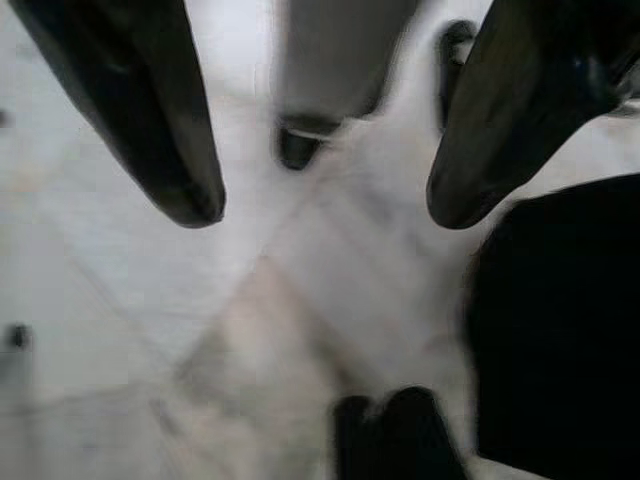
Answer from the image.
- Find the marble floor and give the pixel. Write "N/A" for anything that's not in the picture.
= (150,329)
- For this image, is the surface at (80,29) less than 3 cm away from the camera?
= No.
- Is the surface at (224,403) in excess of 30 cm from the lens?
= Yes.
